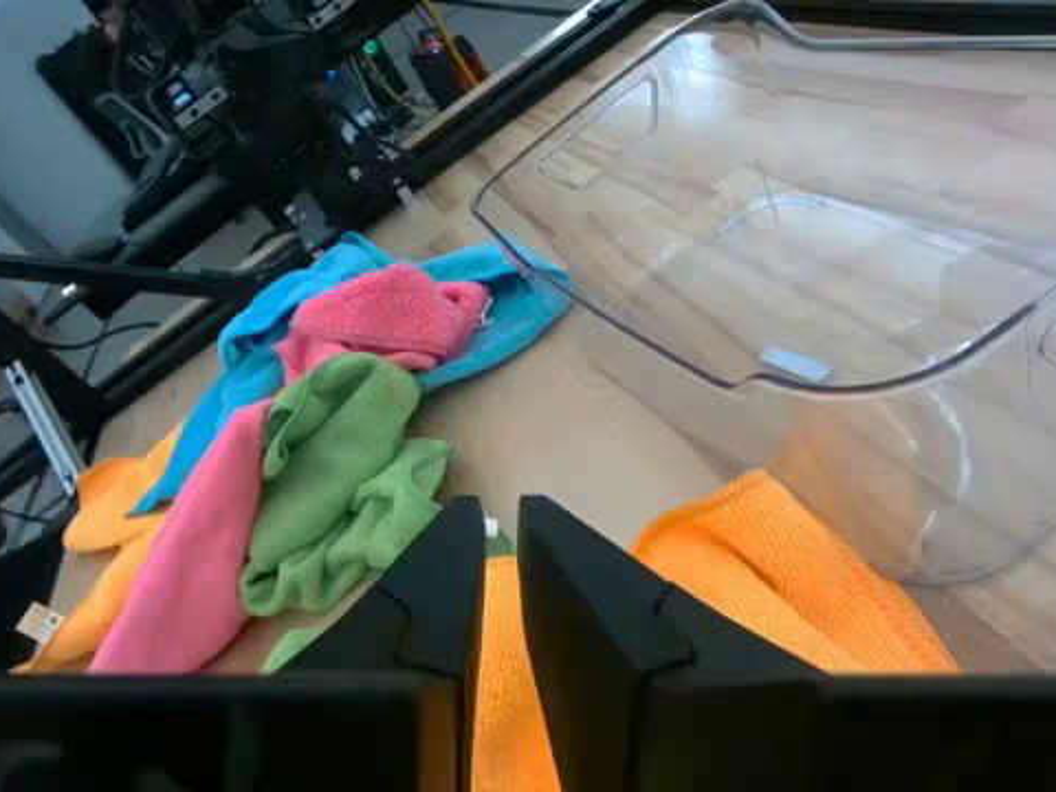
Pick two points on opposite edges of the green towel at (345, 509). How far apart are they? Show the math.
Physical size: about 13.1 cm
Endpoints: (330, 605), (371, 355)
Apparent size = sqrt((371 - 330)^2 + (605 - 355)^2) = 253 px
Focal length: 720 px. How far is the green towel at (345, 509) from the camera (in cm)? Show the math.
Depth = focal length * physical size / apparent size = 720 * 13.1 / 253 = 37.3 cm
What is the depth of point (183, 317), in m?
0.814
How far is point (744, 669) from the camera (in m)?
0.058
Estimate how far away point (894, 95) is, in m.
0.408
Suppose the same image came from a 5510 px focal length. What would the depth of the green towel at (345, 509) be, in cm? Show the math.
Depth = focal length * physical size / apparent size = 5510 * 13.1 / 253 = 285.3 cm
